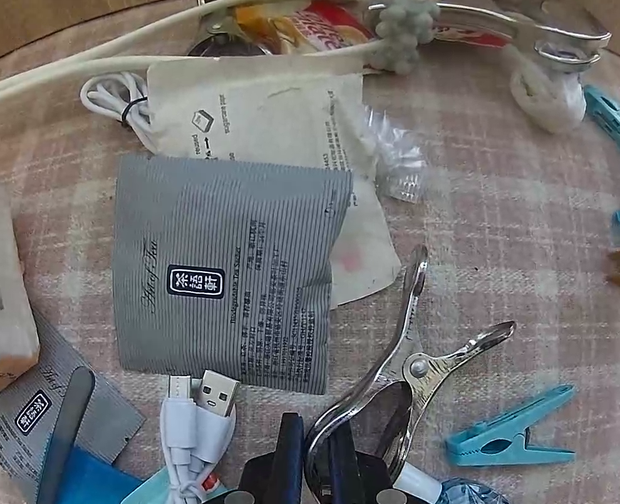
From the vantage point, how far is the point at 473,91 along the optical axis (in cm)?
14.3

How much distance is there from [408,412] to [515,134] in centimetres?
11.7

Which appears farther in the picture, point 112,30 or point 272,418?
point 112,30

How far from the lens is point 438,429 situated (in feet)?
0.34

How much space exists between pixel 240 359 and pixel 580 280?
127mm

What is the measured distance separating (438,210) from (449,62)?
7.6 centimetres

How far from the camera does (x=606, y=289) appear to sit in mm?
121

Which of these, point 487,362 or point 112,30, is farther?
point 112,30

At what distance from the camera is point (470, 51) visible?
0.496 ft

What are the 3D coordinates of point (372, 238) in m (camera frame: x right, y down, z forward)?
(0.020, -0.004, 0.120)

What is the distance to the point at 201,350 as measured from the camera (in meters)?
0.11

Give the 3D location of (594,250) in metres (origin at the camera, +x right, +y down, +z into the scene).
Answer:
(0.114, -0.006, 0.125)

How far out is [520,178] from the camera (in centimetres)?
13.1

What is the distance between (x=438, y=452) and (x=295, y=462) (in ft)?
0.16

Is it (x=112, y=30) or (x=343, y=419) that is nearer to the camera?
(x=343, y=419)

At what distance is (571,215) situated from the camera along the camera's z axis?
5.07 inches

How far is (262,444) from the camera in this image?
10.7 cm

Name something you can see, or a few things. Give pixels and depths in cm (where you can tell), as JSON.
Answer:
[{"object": "metal spring clamp", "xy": [404, 362]}, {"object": "pink checked cloth", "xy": [510, 250], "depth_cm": 12.2}, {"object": "white USB cable", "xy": [196, 431]}, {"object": "blue peg", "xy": [510, 431], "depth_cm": 9.8}]
